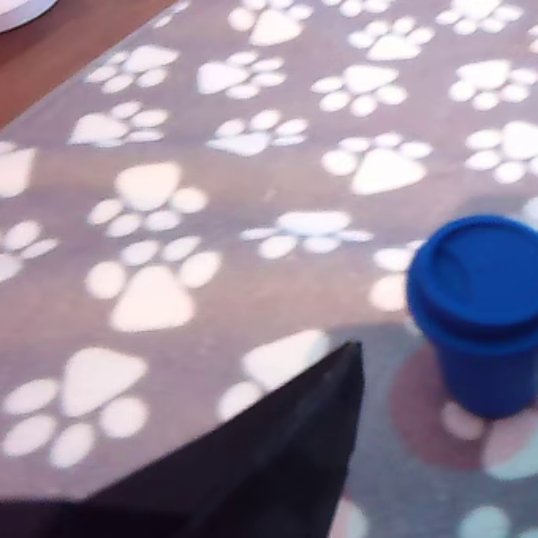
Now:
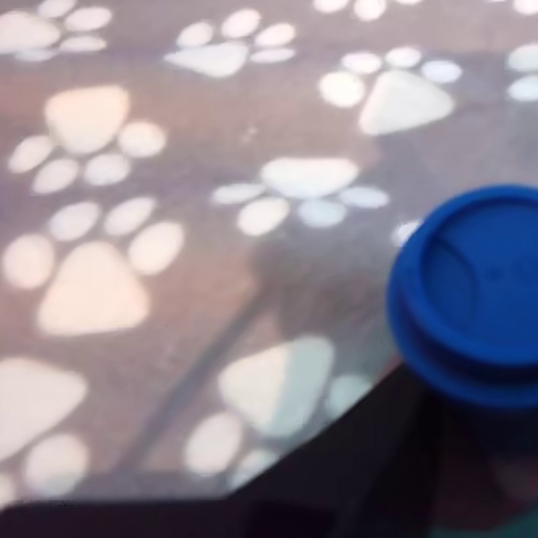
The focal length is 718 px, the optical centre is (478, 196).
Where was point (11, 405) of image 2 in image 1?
[90, 378]
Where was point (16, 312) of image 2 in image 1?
[96, 315]
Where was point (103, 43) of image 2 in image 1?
[161, 135]
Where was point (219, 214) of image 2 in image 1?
[246, 245]
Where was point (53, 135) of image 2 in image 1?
[122, 198]
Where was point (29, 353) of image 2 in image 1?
[103, 344]
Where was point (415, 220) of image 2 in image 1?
[392, 249]
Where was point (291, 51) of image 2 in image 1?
[303, 137]
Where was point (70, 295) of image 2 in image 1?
[135, 304]
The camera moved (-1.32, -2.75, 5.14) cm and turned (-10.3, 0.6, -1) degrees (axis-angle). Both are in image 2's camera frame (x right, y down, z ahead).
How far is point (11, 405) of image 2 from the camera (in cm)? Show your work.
Match in image 1: (90, 378)
Lens distortion: small
Without the rotation = (90, 378) rotated by (10.3, -0.6, 1) degrees = (89, 239)
Disparity in y = 239 - 405 = -166 px
Pixels from centre = 239 - 196 = 43 px
Depth = (focal length * move down - pixels from centre * move ahead) / disparity = (718 * (-2.75) - 43 * 5.14) / (-166) = (-1974.5 - 221.02) / (-166) = -2195.52 / (-166) = 13.2 cm
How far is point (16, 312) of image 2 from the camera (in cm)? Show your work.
Match in image 1: (96, 315)
Lens distortion: small
Without the rotation = (96, 315) rotated by (10.3, -0.6, 1) degrees = (90, 178)
Disparity in y = 178 - 312 = -134 px
Pixels from centre = 178 - 196 = -18 px
Depth = (focal length * move down - pixels from centre * move ahead) / disparity = (718 * (-2.75) - (-18) * 5.14) / (-134) = (-1974.5 - (-92.52)) / (-134) = -1881.98 / (-134) = 14.0 cm
